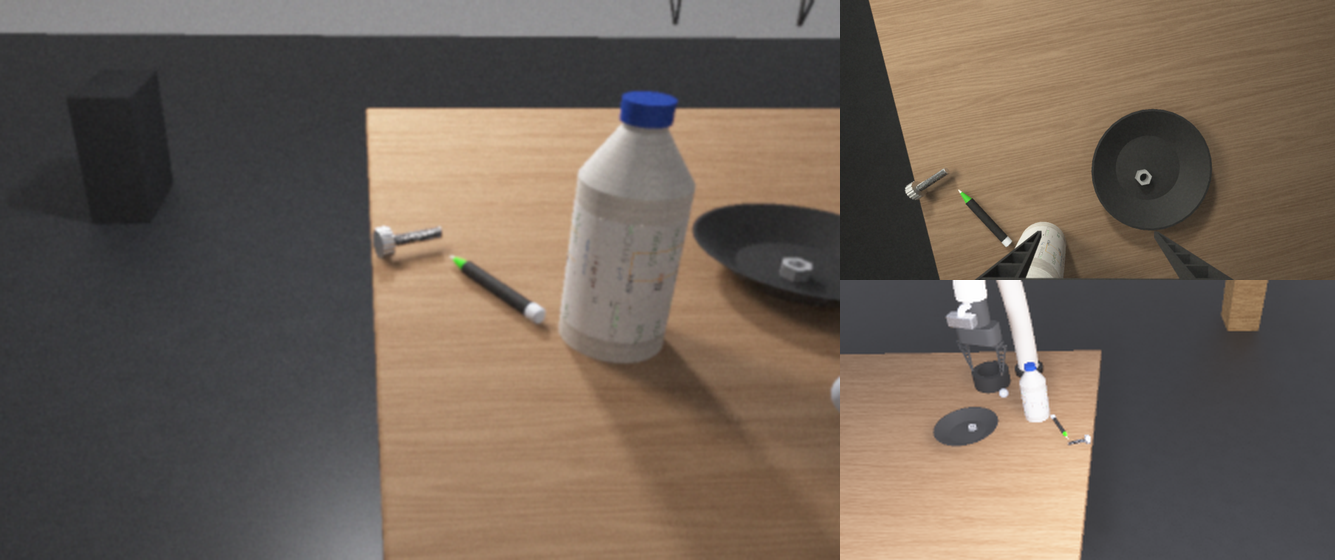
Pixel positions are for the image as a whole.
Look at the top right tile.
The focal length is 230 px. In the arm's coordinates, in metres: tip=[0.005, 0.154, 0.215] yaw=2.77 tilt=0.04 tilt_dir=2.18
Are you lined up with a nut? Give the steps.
Nut: pixel (1147, 179)
Going straight down, the gripper lands at: (1086, 177)
Error right in the picture ≈ 0.087 m
Error up in the picture ≈ 0.001 m
Picture right, in the arm's axes = (cos(yaw), sin(yaw)) = (cos(2.77), sin(2.77)) = (-0.932, 0.363)
Picture up, in the arm's axes = (-sin(yaw), cos(yaw)) = (-0.363, -0.932)
Move = error right · picture right + error up · picture up = 0.087 · (-0.932, 0.363) + 0.001 · (-0.363, -0.932) = (-0.081, 0.031) m
Goal = tip + move = (0.005, 0.154) + (-0.081, 0.031) = (-0.076, 0.185) m
Length of the move = √((-0.081)² + 0.031²) = 0.087 m
Lined up (within 0.02 m)? 0.087 ≥ 0.02, so no
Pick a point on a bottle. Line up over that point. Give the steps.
Bottle: pixel (1046, 251)
Going straight down, the gripper lands at: (1086, 177)
Error right in the picture ≈ -0.046 m
Error up in the picture ≈ -0.068 m
Picture right, in the arm's axes = (cos(yaw), sin(yaw)) = (cos(2.77), sin(2.77)) = (-0.932, 0.363)
Picture up, in the arm's axes = (-sin(yaw), cos(yaw)) = (-0.363, -0.932)
Move = error right · picture right + error up · picture up = -0.046 · (-0.932, 0.363) + (-0.068) · (-0.363, -0.932) = (0.068, 0.047) m
Goal = tip + move = (0.005, 0.154) + (0.068, 0.047) = (0.073, 0.201) m
Length of the move = √(0.068² + 0.047²) = 0.083 m
Lined up before the move (within 0.02 m)? 0.083 ≥ 0.02, so no
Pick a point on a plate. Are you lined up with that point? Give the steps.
Plate: pixel (1162, 158)
Going straight down, the gripper lands at: (1086, 177)
Error right in the picture ≈ 0.111 m
Error up in the picture ≈ 0.029 m
Picture right, in the arm's axes = (cos(yaw), sin(yaw)) = (cos(2.77), sin(2.77)) = (-0.932, 0.363)
Picture up, in the arm's axes = (-sin(yaw), cos(yaw)) = (-0.363, -0.932)
Move = error right · picture right + error up · picture up = 0.111 · (-0.932, 0.363) + 0.029 · (-0.363, -0.932) = (-0.114, 0.013) m
Goal = tip + move = (0.005, 0.154) + (-0.114, 0.013) = (-0.109, 0.167) m
Length of the move = √((-0.114)² + 0.013²) = 0.115 m
Lined up (within 0.02 m)? 0.115 ≥ 0.02, so no
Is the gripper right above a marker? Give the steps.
Marker: pixel (986, 219)
Going straight down, the gripper lands at: (1086, 177)
Error right in the picture ≈ -0.139 m
Error up in the picture ≈ -0.057 m
Picture right, in the arm's axes = (cos(yaw), sin(yaw)) = (cos(2.77), sin(2.77)) = (-0.932, 0.363)
Picture up, in the arm's axes = (-sin(yaw), cos(yaw)) = (-0.363, -0.932)
Move = error right · picture right + error up · picture up = -0.139 · (-0.932, 0.363) + (-0.057) · (-0.363, -0.932) = (0.150, 0.003) m
Goal = tip + move = (0.005, 0.154) + (0.150, 0.003) = (0.155, 0.157) m
Length of the move = √(0.150² + 0.003²) = 0.150 m
Lined up (within 0.02 m)? 0.150 ≥ 0.02, so no
